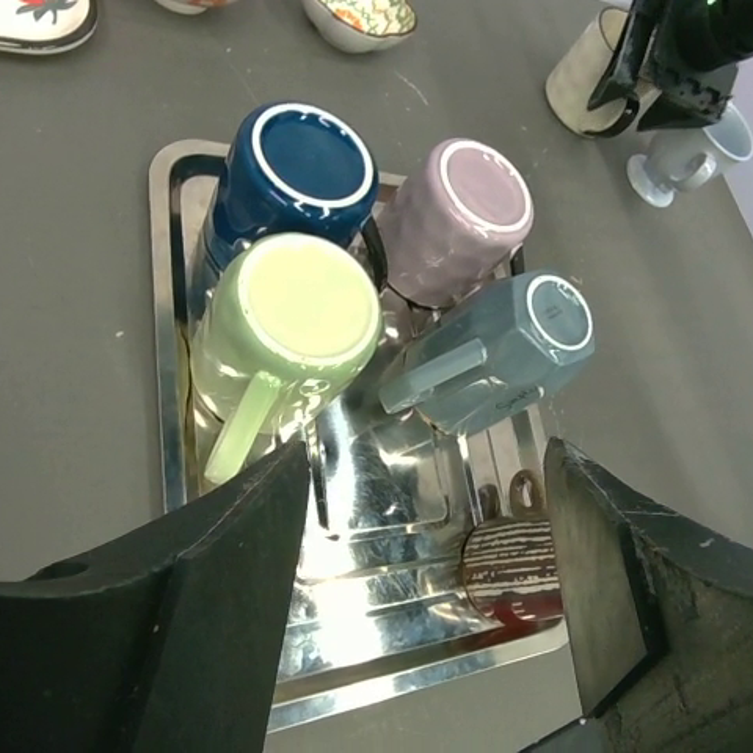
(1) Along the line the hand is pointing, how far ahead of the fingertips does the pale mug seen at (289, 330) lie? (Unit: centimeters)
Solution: ~12.0 cm
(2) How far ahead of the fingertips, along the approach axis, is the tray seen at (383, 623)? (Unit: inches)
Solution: ~1.4 in
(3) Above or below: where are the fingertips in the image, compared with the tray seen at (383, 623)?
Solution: Above
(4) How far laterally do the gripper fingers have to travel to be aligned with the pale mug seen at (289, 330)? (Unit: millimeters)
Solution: Left by 64 mm
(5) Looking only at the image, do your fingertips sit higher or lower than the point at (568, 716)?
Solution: Higher
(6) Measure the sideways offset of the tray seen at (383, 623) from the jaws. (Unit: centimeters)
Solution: Left by 2.3 cm
